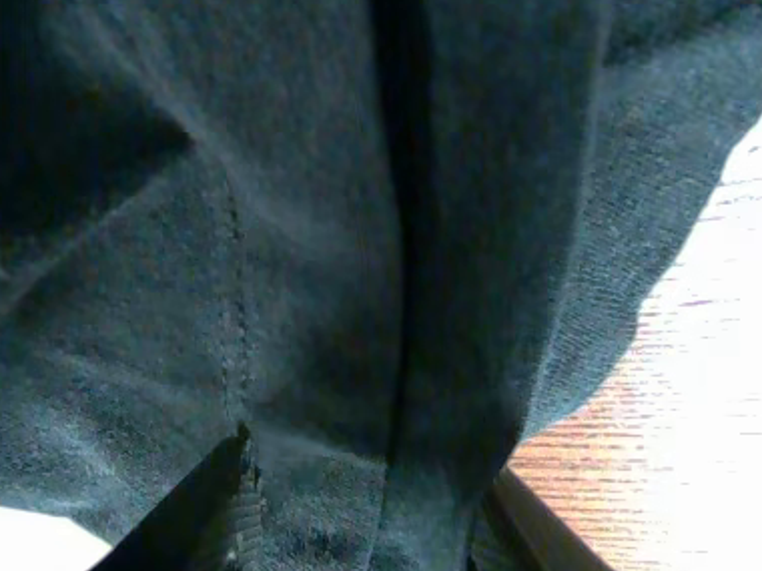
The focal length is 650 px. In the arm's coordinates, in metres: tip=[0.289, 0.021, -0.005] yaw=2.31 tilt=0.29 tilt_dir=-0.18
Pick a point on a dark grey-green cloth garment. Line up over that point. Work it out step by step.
Dark grey-green cloth garment: pixel (205, 155)
Where the gripper would land: (348, 472)
Gap right in the image ≈ -0.013 m
Gap up in the image ≈ 0.052 m
Image right, in the arm's axes = (cos(yaw), sin(yaw)) = (cos(2.31), sin(2.31)) = (-0.674, 0.739)
Image up, in the arm's axes = (-sin(yaw), cos(yaw)) = (-0.739, -0.674)
Move = gap right × image right + gap up × image up = -0.013 × (-0.674, 0.739) + 0.052 × (-0.739, -0.674) = (-0.030, -0.045) m
Target = tip + move = (0.289, 0.021) + (-0.030, -0.045) = (0.259, -0.024) m
Length of the move = √((-0.030)² + (-0.045)²) = 0.054 m
Lined up before moving (within 0.02 m)? 0.054 ≥ 0.02, so no
